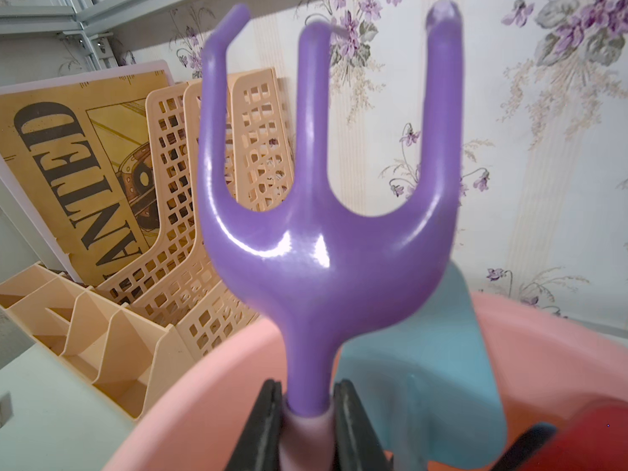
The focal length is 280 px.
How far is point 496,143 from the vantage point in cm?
33.0

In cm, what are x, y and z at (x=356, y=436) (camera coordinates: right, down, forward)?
(0.9, 4.0, 6.2)

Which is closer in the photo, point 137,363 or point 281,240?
point 281,240

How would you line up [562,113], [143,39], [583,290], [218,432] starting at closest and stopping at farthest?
1. [218,432]
2. [562,113]
3. [583,290]
4. [143,39]

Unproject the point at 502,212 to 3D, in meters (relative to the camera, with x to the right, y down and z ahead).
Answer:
(0.230, -0.027, 0.360)

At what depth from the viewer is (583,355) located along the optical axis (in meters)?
0.12

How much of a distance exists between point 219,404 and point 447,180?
0.13 meters

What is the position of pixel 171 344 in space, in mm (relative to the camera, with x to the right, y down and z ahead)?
(-141, 100, 275)

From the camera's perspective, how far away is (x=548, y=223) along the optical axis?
1.123 feet

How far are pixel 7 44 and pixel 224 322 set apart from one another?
480 mm

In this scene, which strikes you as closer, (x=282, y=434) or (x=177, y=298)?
(x=282, y=434)

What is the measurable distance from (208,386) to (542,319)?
6.03 inches

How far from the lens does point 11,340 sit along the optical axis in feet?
1.40

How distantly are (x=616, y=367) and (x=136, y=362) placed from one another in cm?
40.3

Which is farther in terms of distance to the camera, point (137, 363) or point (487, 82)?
point (137, 363)

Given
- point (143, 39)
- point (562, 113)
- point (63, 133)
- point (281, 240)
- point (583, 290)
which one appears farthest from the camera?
point (143, 39)

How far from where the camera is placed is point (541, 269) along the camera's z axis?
0.36 metres

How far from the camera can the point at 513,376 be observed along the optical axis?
0.14 metres

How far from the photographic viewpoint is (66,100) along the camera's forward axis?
0.32 meters

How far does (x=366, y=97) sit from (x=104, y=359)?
0.41 metres

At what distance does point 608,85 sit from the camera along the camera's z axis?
273 mm

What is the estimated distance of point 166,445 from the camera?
0.11 metres

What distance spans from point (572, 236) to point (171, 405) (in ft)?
1.37
